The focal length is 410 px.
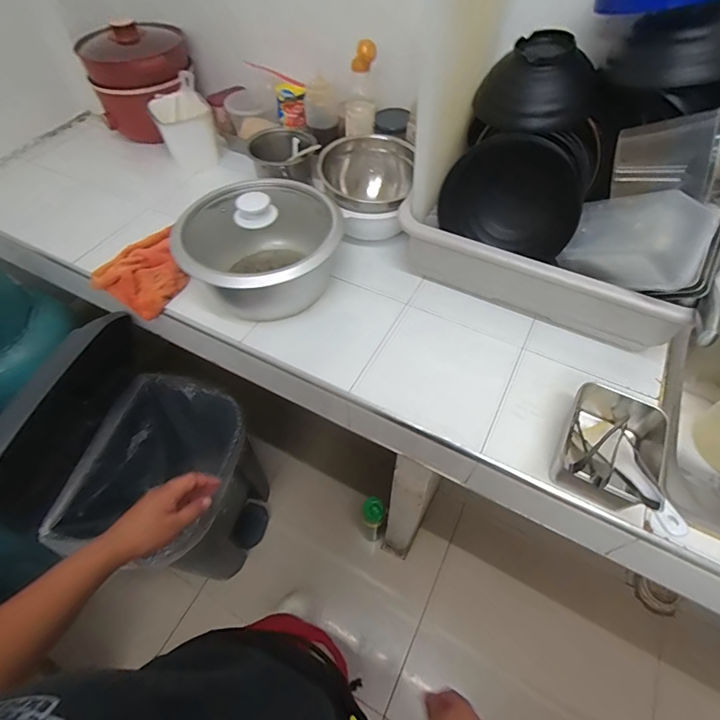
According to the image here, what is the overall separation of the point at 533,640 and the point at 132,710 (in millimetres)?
1137

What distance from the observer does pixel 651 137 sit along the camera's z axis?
19.54 inches

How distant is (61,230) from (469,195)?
1296mm

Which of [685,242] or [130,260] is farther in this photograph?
[130,260]

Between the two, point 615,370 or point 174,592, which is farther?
point 174,592

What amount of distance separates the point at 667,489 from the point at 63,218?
1.580 meters

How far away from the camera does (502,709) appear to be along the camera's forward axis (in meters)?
1.032

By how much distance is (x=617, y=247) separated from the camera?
0.508 metres

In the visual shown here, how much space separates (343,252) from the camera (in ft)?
2.559

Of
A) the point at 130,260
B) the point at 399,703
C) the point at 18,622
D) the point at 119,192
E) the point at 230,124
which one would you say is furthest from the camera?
the point at 119,192

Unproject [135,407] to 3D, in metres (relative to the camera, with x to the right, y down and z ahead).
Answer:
(-0.529, 0.113, 0.973)

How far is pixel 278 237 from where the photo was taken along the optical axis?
0.741 metres

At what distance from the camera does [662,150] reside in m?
0.503

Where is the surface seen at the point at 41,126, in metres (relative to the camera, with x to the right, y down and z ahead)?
(-0.856, -0.628, 1.109)

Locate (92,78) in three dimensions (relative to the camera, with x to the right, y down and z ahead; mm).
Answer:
(-595, -625, 915)

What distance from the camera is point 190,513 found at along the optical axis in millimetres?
485

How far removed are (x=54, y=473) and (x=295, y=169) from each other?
79.2 cm

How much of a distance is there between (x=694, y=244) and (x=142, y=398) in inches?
41.72

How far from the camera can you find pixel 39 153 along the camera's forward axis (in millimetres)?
1028

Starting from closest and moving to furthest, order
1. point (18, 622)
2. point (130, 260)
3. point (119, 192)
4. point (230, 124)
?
point (18, 622) < point (130, 260) < point (230, 124) < point (119, 192)

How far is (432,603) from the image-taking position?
1.178 m

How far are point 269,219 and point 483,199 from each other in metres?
0.318

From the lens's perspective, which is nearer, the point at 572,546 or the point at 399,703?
the point at 399,703
